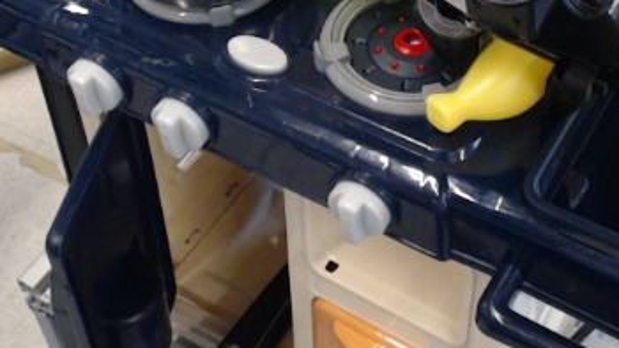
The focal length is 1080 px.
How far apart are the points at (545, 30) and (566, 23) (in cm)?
0.8
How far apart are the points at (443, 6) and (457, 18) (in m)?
0.011
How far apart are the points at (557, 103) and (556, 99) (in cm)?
0.3
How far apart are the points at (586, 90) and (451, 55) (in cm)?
6.7
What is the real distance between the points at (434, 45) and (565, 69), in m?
0.061
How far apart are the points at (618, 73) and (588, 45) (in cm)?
1.5
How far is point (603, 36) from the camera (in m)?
0.395
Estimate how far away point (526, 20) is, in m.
0.378
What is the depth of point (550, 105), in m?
0.433
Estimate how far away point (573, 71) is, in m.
0.406
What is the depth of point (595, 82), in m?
0.411
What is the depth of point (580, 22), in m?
0.398
